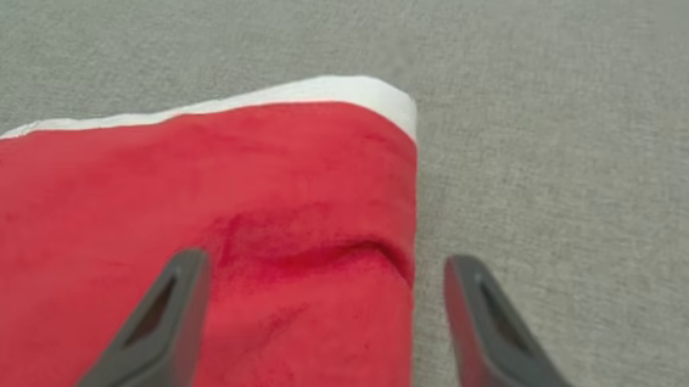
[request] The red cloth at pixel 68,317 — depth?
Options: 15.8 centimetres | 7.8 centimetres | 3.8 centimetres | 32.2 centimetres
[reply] 15.8 centimetres
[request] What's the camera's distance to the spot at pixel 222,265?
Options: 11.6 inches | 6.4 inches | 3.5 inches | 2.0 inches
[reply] 6.4 inches
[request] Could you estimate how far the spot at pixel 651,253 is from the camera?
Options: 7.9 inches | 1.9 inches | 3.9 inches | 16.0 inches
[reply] 7.9 inches
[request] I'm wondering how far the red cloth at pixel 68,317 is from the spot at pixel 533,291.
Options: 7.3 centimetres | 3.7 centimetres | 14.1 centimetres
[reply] 14.1 centimetres
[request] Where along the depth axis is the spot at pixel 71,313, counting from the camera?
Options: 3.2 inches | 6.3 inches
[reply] 6.3 inches
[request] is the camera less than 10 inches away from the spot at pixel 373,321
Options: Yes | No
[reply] Yes
